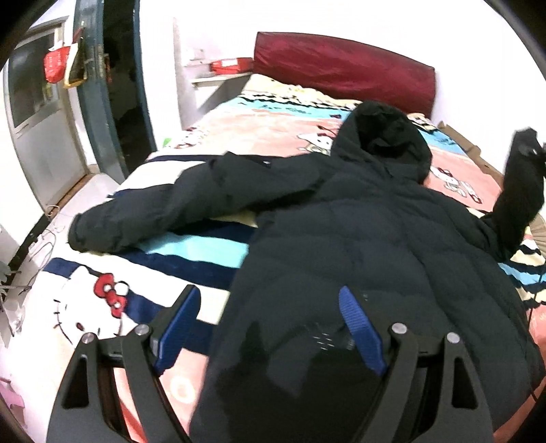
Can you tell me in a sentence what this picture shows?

A black hooded puffer jacket is spread out on a bed covered with a striped blanket that has cartoon characters on it.

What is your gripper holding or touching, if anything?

It looks like the black jacket.

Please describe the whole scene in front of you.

You are looking down at a bed with a dark red headboard and a striped cartoon blanket, and a black hooded jacket is laid out on it with one sleeve stretched to the left. Two dark gripper fingers with blue parts reach in from the bottom of the view. The walls are white, and there is a doorway on the left with something red hanging near it.

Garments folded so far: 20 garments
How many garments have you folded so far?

I have folded 20 garments so far.

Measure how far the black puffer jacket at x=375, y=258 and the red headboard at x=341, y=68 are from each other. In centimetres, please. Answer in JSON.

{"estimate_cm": 153.5}

